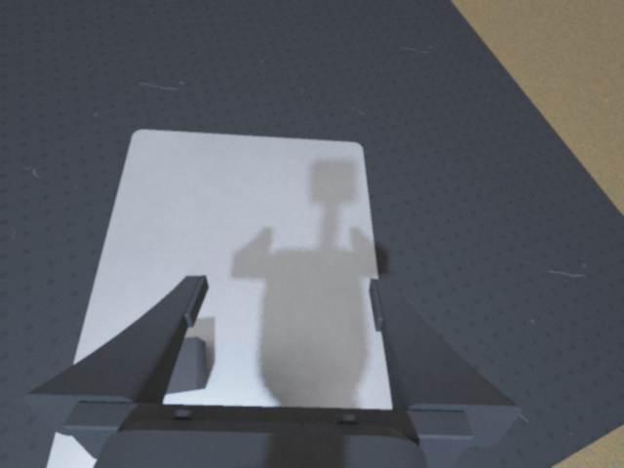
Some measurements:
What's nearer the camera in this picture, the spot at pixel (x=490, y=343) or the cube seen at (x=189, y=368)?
cube seen at (x=189, y=368)
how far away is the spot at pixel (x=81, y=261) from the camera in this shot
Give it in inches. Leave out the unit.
9.7
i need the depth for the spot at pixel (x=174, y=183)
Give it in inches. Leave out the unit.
11.1
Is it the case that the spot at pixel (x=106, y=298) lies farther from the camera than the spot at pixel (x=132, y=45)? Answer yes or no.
no
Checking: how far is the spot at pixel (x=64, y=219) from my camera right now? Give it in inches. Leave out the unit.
10.1
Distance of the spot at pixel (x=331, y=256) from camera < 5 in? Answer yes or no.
no
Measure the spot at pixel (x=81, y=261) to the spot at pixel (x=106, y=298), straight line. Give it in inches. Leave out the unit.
1.5
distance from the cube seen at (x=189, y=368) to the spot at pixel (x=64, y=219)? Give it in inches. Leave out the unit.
6.6
